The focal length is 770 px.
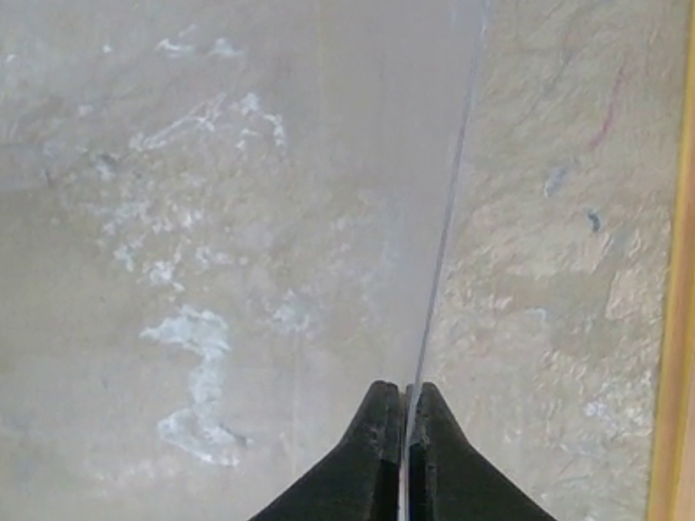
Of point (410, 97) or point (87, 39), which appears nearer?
point (410, 97)

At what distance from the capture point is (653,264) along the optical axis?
22.4cm

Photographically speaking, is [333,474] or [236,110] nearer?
[333,474]

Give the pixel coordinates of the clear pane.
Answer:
[182, 148]

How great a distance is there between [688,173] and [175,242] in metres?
0.165

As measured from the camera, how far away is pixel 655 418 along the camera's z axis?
0.761 feet

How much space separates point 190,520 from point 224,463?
1.17 inches

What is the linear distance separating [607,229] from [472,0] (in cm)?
7.8

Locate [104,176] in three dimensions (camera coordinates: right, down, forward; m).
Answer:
(-0.081, -0.028, 0.267)

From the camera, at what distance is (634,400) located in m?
0.233

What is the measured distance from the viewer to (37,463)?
0.988 feet

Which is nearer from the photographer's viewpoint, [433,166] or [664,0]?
[664,0]

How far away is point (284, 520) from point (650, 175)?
177 mm

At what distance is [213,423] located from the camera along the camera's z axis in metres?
0.276

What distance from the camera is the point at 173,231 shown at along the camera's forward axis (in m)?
0.265

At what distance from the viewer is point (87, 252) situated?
275mm

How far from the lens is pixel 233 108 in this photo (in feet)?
0.820

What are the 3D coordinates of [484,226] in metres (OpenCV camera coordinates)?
(0.043, -0.010, 0.236)
